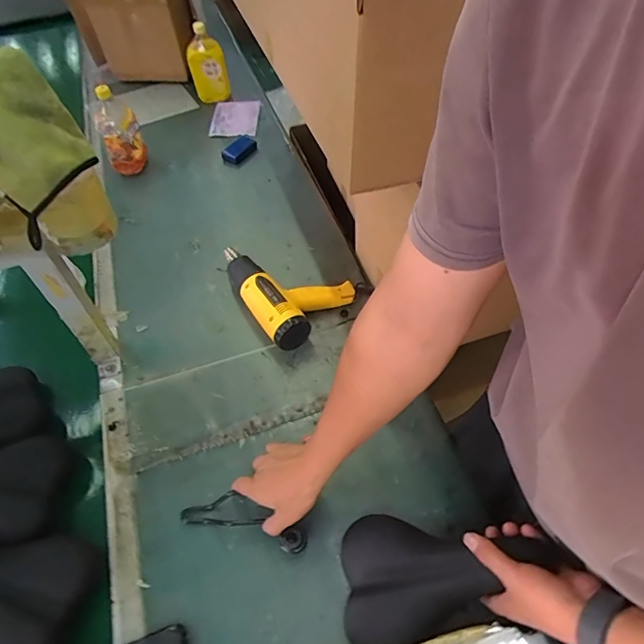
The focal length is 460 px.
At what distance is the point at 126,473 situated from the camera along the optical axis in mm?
734

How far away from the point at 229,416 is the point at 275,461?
0.177m

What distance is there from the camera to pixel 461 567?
0.537 metres

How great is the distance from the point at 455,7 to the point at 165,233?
2.607ft

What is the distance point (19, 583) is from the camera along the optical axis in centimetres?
60.2

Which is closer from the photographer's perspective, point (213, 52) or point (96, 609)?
point (96, 609)

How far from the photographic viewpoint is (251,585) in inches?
25.04

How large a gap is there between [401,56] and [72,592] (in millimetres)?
775

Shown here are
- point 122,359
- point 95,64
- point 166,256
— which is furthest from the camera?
point 95,64

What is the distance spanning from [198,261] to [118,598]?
0.640m

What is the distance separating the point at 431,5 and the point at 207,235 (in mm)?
729

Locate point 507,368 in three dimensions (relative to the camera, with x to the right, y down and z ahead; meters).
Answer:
(0.176, 0.045, 0.442)

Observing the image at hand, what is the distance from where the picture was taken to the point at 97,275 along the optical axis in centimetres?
102.0

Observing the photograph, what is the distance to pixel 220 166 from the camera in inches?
48.32

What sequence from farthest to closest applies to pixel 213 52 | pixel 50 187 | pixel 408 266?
pixel 213 52, pixel 50 187, pixel 408 266

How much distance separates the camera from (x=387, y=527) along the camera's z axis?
62.2cm

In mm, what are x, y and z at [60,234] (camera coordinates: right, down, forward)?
(-360, -120, 639)

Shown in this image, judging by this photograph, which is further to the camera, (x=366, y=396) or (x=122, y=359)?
(x=122, y=359)

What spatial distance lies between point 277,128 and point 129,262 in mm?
623

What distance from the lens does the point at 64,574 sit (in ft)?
2.080

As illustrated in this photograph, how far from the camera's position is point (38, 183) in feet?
1.754

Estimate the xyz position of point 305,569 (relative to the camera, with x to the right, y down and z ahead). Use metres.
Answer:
(-0.023, 0.345, 0.646)
